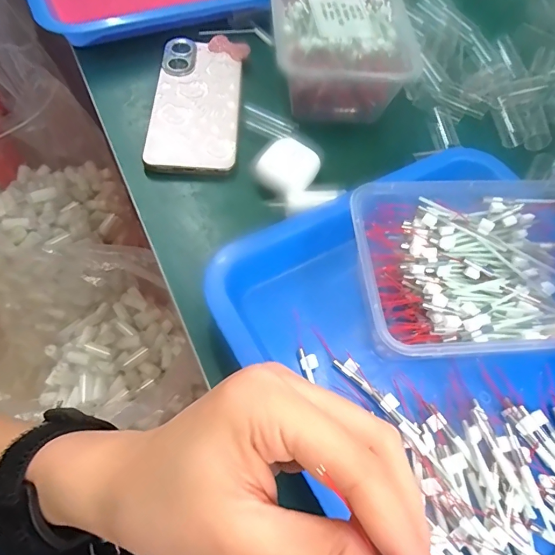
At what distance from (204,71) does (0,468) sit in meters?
0.357

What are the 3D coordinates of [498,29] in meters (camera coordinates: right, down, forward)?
(0.243, -0.272, 0.469)

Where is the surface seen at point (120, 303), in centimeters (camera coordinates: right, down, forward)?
(-29.6, 4.8, 80.1)

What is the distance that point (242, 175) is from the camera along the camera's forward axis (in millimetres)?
354

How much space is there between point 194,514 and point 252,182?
26.2 centimetres

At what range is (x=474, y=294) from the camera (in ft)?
0.901

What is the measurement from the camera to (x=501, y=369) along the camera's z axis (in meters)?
0.286

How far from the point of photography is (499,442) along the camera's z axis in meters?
0.251

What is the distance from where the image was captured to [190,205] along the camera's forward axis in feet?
1.112

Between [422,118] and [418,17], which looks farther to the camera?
[418,17]

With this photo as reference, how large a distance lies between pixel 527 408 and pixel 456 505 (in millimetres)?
83

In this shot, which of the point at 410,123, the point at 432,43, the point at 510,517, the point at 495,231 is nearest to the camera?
the point at 510,517

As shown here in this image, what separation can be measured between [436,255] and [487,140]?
19.4cm

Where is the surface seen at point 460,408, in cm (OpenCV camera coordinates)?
(11.8, 8.5, 27.4)

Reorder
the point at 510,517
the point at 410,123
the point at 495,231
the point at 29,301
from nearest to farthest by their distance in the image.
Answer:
the point at 510,517 < the point at 495,231 < the point at 410,123 < the point at 29,301

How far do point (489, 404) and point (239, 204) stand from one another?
0.748 ft

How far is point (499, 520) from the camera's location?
0.758ft

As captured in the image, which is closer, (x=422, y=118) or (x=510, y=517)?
(x=510, y=517)

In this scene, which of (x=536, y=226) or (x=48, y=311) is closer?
(x=536, y=226)

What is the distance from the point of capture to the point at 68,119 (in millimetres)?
692

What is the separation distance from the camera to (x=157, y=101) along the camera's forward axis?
1.237 feet

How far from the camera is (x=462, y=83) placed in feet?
1.389

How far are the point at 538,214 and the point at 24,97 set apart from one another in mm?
789
